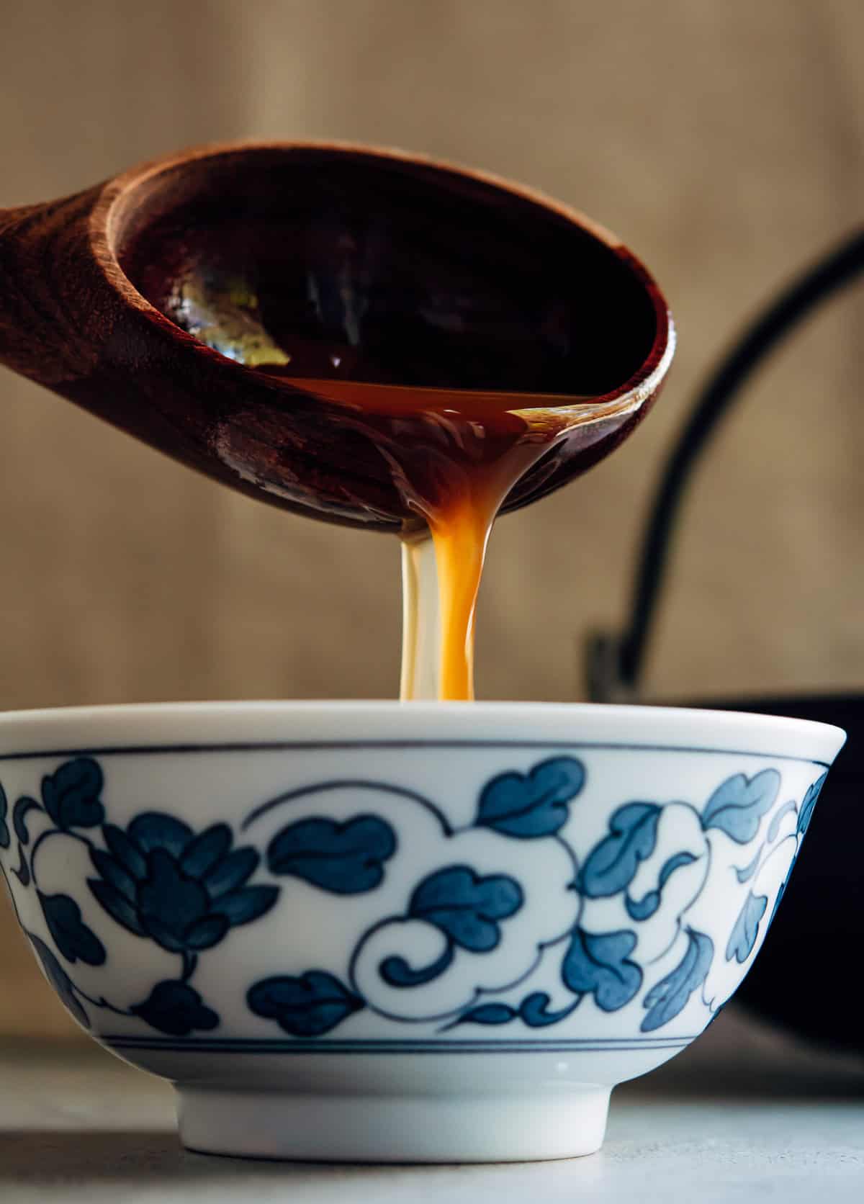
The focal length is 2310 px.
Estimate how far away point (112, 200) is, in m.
0.371
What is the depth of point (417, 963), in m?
0.305
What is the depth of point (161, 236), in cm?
38.5
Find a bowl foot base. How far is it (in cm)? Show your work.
Position in the image: (394, 1127)
Endpoints: (181, 1123), (603, 1127)
Apparent size = √((603 − 181)² + (1127 − 1123)²) = 422 px
Physical size ≈ 5.8 cm
Distance = focal length × physical size / apparent size = 2310 × 5.8 / 422 = 31.7 cm
